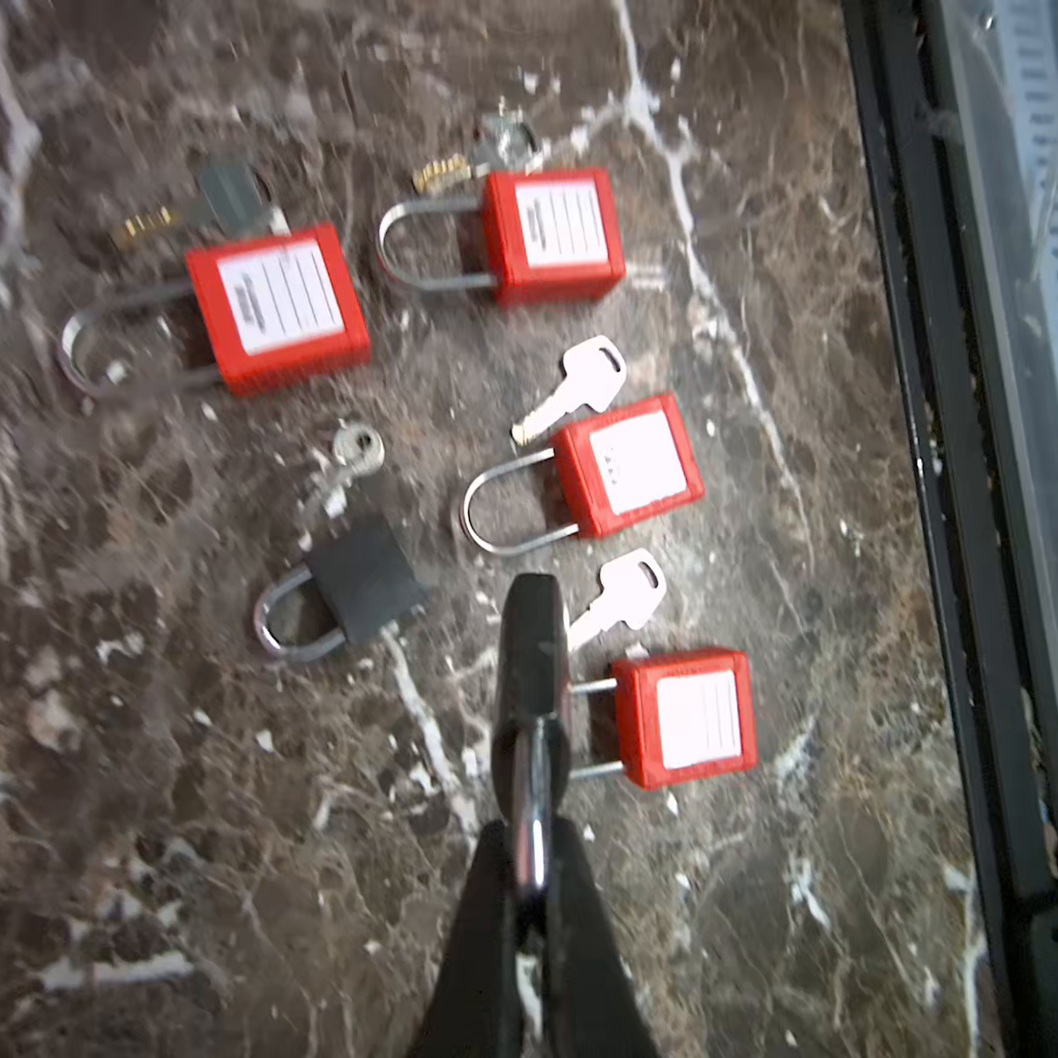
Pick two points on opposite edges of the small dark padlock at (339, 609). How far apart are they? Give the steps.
Physical size ≈ 3.0 cm
Opposite edges: (306, 555), (360, 641)
Size in the image = sqrt((360 - 306)^2 + (641 - 555)^2) = 102 px
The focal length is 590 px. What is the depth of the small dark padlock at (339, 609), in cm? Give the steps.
Distance = focal length * physical size / size in the image = 590 * 3.0 / 102 = 17.4 cm
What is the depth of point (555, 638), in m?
0.097
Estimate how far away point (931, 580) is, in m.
0.264
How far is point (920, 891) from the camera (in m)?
0.246
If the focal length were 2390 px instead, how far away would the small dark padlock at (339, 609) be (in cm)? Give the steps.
Distance = focal length * physical size / size in the image = 2390 * 3.0 / 102 = 70.3 cm
